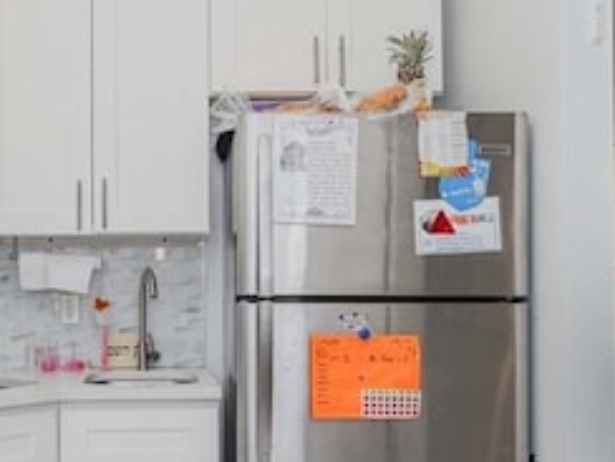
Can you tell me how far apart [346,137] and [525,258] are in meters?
0.57

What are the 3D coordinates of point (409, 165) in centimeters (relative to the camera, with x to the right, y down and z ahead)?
(26, -17, 247)

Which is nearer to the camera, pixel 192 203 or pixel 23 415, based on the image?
pixel 23 415

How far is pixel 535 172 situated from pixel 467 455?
2.53 feet

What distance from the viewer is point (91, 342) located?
3159mm

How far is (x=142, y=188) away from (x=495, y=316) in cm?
117

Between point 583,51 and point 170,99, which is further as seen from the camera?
point 170,99

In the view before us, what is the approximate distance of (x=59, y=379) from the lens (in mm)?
2785

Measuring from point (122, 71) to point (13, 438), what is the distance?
1.24 meters

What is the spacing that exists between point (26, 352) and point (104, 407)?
729 millimetres

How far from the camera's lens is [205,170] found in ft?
9.63

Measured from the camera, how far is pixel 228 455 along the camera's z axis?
294cm

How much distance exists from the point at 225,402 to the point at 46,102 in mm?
1146

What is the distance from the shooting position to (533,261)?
255cm

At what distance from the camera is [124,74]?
9.57 feet

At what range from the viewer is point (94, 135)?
9.49 feet

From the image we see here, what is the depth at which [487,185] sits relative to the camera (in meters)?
2.48

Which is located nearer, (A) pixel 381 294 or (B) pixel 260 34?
(A) pixel 381 294

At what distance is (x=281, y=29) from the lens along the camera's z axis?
3010mm

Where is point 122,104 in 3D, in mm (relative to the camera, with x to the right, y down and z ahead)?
(-614, -417, 2910)

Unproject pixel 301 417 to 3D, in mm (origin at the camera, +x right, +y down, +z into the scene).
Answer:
(-24, 494, 2402)
